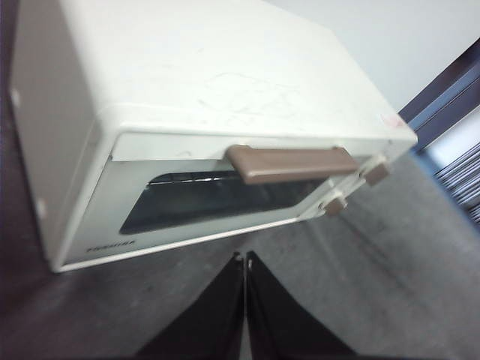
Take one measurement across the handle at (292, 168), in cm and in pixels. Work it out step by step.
Actual size: about 2.6 cm
Edges: (292, 148), (292, 181)
Size in pixels = 181 - 148 = 33 px
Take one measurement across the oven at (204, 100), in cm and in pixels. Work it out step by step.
Actual size: about 38.8 cm
Edges: (19, 140), (360, 68)
Size in pixels = sqrt((360 - 19)^2 + (140 - 68)^2) = 349 px
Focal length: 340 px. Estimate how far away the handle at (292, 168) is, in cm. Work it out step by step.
Distance from the camera = focal length * actual size / size in pixels = 340 * 2.6 / 33 = 26.8 cm
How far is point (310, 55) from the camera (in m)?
0.368
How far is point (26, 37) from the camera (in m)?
0.286
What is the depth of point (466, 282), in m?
0.685
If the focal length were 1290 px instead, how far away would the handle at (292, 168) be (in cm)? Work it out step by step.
Distance from the camera = focal length * actual size / size in pixels = 1290 * 2.6 / 33 = 101.6 cm
